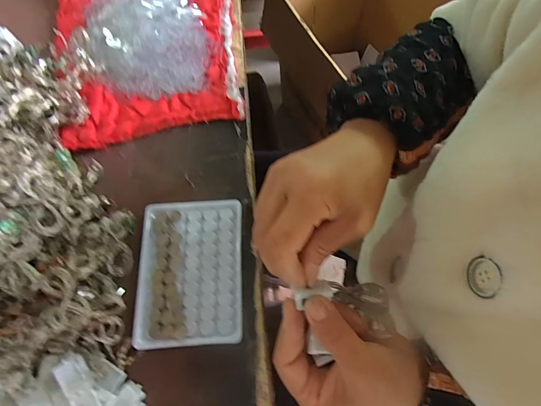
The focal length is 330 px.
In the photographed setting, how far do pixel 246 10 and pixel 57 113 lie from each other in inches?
47.77

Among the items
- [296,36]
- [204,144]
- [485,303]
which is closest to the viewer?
[485,303]

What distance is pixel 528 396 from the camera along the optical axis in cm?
17.9

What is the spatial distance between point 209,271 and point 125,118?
199 mm

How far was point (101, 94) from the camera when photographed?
39.4 cm

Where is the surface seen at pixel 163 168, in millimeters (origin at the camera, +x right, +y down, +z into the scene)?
(-114, -38, 370)

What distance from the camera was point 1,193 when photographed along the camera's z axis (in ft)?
0.906

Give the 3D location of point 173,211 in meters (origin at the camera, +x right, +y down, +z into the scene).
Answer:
(-0.096, 0.007, 0.346)

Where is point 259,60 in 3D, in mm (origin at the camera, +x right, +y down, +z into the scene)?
(-39, -542, 1242)

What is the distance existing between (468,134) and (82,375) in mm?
348

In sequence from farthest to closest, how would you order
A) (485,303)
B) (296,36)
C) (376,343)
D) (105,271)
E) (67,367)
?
1. (296,36)
2. (105,271)
3. (67,367)
4. (376,343)
5. (485,303)

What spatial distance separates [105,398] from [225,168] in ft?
0.744

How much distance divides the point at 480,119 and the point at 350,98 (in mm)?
91

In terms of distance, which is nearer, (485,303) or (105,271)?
(485,303)

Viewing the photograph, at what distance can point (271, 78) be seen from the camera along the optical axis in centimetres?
120.7

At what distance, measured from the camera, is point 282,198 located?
21.0cm

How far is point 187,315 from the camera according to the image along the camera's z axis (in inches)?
12.61

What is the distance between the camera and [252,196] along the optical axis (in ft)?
1.158

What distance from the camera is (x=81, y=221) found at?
0.304 m

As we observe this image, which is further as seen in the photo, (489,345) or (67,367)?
(67,367)

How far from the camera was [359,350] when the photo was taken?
227 mm

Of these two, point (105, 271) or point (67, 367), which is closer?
point (67, 367)

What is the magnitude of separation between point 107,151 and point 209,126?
113 mm
